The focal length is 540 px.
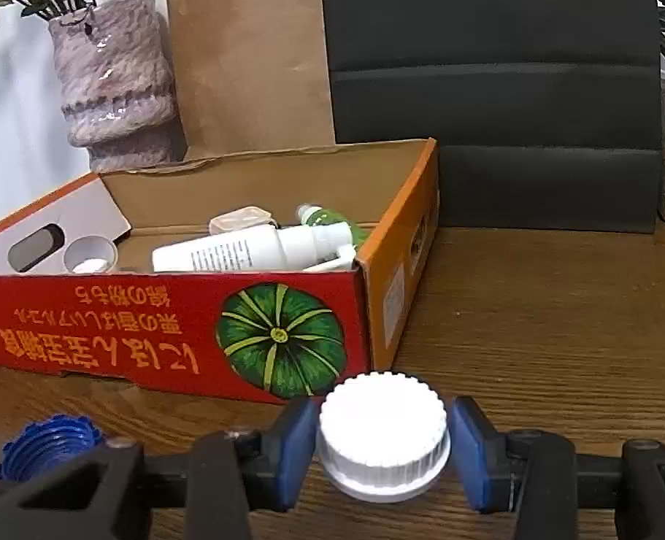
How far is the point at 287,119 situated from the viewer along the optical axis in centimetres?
48.2

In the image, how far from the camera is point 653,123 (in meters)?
0.325

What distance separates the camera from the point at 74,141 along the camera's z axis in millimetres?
531

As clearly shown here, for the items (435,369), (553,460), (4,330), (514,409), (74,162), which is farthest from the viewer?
(74,162)

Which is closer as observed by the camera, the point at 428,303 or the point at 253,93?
the point at 428,303

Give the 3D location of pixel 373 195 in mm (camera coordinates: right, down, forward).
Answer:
(32, -58, 425)

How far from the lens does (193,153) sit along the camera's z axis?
57.2 cm

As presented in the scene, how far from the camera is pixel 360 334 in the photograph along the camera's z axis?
21.4 centimetres

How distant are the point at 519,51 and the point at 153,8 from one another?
400 millimetres

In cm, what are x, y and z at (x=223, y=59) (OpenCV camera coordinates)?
(-11.0, -20.5, 49.8)

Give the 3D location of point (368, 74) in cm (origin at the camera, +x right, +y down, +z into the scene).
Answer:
(2.6, -15.1, 40.2)

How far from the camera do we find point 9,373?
1.003ft

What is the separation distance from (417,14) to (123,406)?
328mm

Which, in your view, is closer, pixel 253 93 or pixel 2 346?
pixel 2 346

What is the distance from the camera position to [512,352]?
0.256 meters

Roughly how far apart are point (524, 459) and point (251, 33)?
1.546 ft

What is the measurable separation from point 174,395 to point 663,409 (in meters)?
0.232

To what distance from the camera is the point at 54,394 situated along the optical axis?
11.00 inches

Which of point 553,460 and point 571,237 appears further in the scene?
point 571,237

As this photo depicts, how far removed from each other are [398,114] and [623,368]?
0.259 metres

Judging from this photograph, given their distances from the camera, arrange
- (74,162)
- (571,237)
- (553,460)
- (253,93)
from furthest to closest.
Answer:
(74,162), (253,93), (571,237), (553,460)

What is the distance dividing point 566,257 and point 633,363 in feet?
0.412

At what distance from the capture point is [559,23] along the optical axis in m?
0.327
